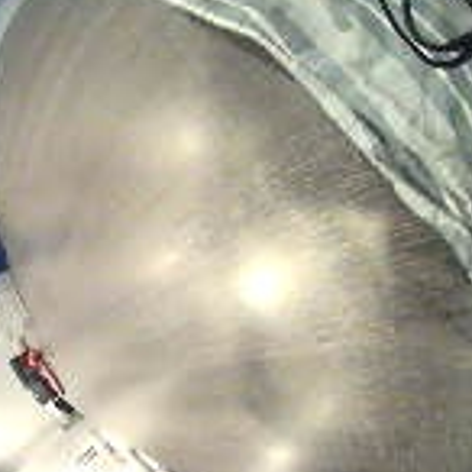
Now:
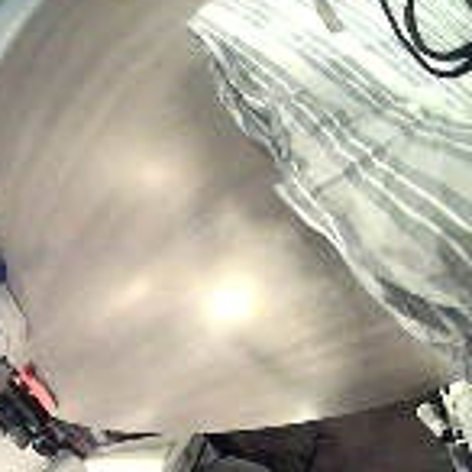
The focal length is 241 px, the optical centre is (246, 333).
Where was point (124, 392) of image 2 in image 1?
[116, 415]
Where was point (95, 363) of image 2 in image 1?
[87, 379]
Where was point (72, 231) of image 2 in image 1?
[45, 240]
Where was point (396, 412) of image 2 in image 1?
hidden
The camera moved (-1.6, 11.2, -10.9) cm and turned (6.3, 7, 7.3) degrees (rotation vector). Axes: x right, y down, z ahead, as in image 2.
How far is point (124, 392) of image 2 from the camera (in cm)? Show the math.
Match in image 1: (116, 415)
Lens distortion: too large to triangulate
Depth by eye ≈ 48.1 cm
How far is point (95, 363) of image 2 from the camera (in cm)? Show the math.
Match in image 1: (87, 379)
Lens distortion: too large to triangulate
Depth by eye ≈ 47.7 cm
